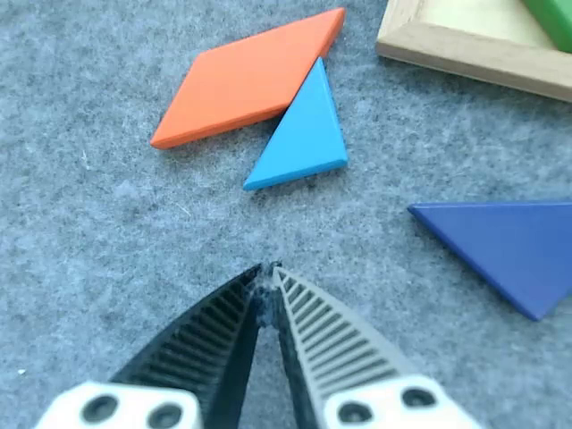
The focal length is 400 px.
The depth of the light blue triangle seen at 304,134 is one hundred twenty-six millimetres.
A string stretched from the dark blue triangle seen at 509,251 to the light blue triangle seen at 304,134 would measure sixty-eight millimetres.
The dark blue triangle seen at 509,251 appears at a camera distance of one hundred fourteen millimetres.
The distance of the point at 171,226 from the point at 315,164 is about fifty-six millimetres.
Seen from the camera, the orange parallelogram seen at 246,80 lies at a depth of one hundred thirty millimetres.
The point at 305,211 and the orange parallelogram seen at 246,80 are forty-six millimetres apart.
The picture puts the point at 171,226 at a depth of one hundred forty-one millimetres.
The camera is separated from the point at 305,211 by one hundred thirty-three millimetres.
